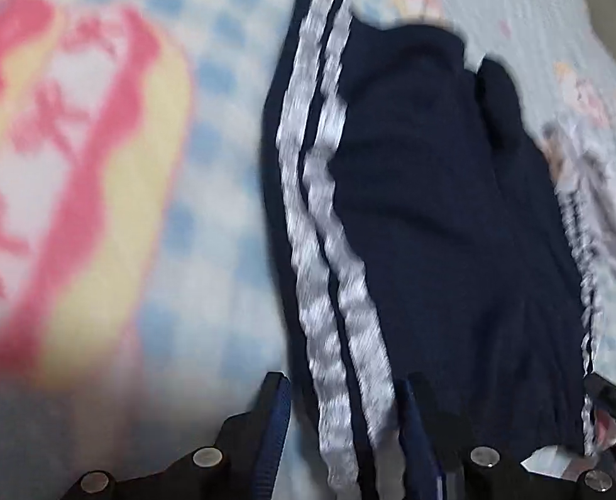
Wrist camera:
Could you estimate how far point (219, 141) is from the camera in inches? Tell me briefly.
Roughly 4.7 inches from the viewpoint.
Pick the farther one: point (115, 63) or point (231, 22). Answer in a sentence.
Point (231, 22), it's more distant.
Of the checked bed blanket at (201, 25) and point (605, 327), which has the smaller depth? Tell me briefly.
Closer: the checked bed blanket at (201, 25)
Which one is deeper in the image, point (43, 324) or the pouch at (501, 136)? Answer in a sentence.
I don't see any pouch in this image.
